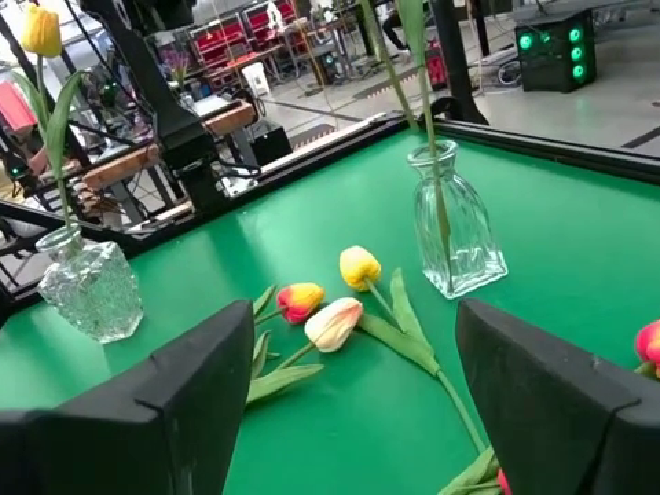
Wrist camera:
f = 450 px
the loose tulips at x=333, y=319 depth estimate	33.8 cm.
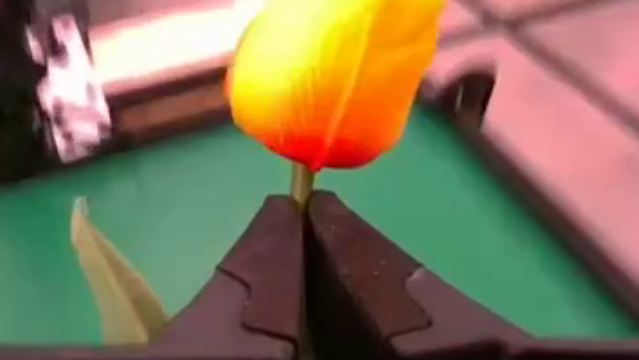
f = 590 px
the orange-yellow tulip at x=342, y=22 depth estimate	9.0 cm.
